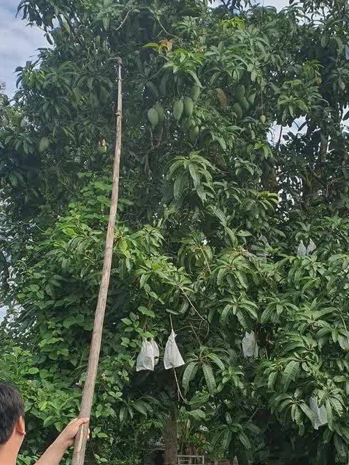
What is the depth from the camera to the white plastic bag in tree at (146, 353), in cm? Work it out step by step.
Edge pixels: (151, 339), (140, 371)
Real size across the view ≈ 19.5 cm
Apparent size = √((151 - 140)² + (371 - 339)²) = 34 px
Focal length ≈ 690 px
Depth = focal length · real size / apparent size = 690 · 19.5 / 34 = 395.7 cm
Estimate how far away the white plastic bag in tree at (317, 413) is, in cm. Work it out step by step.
Edge pixels: (315, 397), (318, 428)
Real size across the view ≈ 17.5 cm
Apparent size = √((318 - 315)² + (428 - 397)²) = 31 px
Depth = focal length · real size / apparent size = 690 · 17.5 / 31 = 389.5 cm
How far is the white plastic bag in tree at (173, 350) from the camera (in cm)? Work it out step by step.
Edge pixels: (171, 331), (182, 366)
Real size across the view ≈ 21.4 cm
Apparent size = √((182 - 171)² + (366 - 331)²) = 37 px
Depth = focal length · real size / apparent size = 690 · 21.4 / 37 = 399.1 cm
